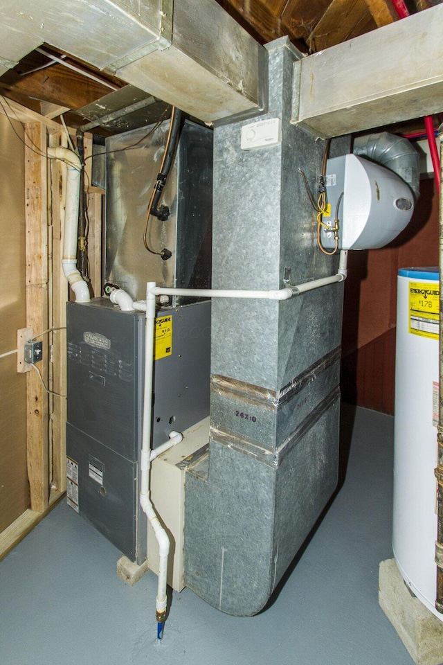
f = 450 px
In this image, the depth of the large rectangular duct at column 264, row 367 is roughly 4 ft.
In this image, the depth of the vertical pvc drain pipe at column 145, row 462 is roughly 5 ft.
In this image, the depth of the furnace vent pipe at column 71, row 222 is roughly 6 ft.
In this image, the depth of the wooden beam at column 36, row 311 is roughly 6 ft.
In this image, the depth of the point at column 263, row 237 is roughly 4 ft.
